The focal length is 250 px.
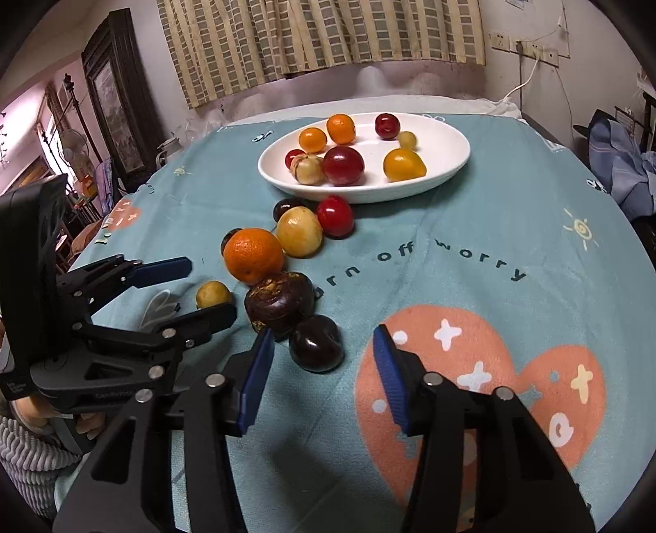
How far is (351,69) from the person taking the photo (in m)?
0.829

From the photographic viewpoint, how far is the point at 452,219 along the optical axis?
19.1 centimetres

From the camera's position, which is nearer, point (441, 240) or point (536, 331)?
point (536, 331)

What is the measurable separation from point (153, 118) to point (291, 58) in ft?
3.477

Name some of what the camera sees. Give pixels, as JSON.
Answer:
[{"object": "grey ribbed sleeve", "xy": [24, 455]}]

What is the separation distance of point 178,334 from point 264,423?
0.214 feet

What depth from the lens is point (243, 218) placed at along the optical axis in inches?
10.23

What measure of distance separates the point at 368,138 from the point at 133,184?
189.0 centimetres

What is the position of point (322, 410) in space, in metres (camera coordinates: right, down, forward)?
(-0.001, 0.074, 0.116)

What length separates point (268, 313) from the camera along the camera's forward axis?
0.146 m

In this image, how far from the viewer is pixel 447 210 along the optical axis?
200mm

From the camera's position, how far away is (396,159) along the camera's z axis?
212mm

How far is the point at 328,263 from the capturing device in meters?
0.189

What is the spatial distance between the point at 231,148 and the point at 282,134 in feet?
0.390

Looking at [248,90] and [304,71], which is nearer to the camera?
[304,71]

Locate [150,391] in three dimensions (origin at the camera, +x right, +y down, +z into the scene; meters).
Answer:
(-0.058, 0.041, 0.062)

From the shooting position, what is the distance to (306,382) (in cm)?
12.9

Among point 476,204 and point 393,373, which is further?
point 476,204
